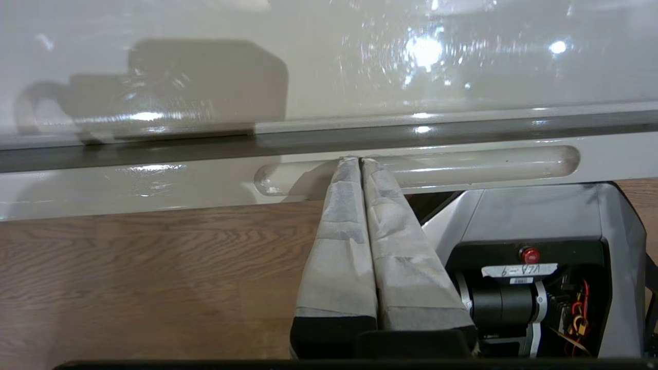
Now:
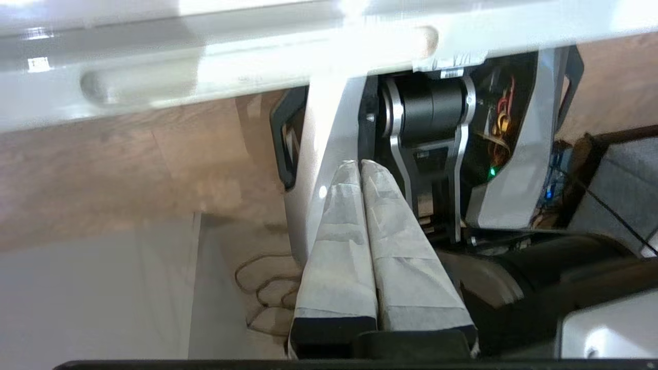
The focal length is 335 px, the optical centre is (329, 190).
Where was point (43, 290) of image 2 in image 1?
out of view
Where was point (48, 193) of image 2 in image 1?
[139, 325]
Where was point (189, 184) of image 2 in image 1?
[258, 332]
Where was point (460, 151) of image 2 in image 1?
[533, 347]
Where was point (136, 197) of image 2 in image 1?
[209, 338]
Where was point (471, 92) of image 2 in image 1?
[541, 293]
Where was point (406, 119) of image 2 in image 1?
[475, 309]
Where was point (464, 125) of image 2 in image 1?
[536, 323]
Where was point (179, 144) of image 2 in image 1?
[257, 296]
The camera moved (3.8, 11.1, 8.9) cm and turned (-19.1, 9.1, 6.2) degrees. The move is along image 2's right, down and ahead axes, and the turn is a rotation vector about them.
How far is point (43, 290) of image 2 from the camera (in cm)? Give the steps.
In image 1: out of view, so can't triangulate
Estimated depth ≈ 70.6 cm
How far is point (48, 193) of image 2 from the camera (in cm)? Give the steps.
In image 1: (139, 325)
Lens distortion: small
Corrected for the turn = (139, 325) rotated by (19.1, -9.1, -6.2) degrees = (93, 236)
Parallax in x = 93 − 48 = 45 px
Pixels from centre = 93 − 329 = -236 px
Depth = (focal length × move right − pixels from centre × move ahead) ÷ parallax = (335 × 3.8 − (-236) × 8.9) ÷ 45 = (1273 − (-2100.4)) ÷ 45 = 3373.4 ÷ 45 = 75.0 cm
